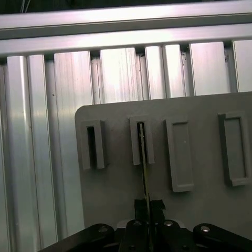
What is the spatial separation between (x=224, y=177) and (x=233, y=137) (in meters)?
0.034

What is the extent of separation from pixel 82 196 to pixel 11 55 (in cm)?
13.6

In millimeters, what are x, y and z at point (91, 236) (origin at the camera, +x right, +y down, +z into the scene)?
(-17, 54, 100)

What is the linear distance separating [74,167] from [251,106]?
0.160 m

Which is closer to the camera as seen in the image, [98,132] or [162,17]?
[98,132]

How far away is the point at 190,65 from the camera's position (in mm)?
183

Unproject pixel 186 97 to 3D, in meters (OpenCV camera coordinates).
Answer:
(0.051, -0.024, 0.172)

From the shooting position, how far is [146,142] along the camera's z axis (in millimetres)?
155

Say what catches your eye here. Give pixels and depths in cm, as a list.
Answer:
- ram [142, 157]: 15.2 cm

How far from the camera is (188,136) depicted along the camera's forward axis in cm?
16.4

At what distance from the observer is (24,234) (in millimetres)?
177

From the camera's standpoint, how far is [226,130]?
16.5 centimetres

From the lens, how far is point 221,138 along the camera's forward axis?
0.169 metres

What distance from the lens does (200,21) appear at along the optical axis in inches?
7.29

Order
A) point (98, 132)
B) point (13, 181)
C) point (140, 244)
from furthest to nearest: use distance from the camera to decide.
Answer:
point (13, 181) → point (98, 132) → point (140, 244)

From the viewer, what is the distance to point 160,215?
12.9 cm

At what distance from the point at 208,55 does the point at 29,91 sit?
163mm

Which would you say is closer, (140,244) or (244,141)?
(140,244)
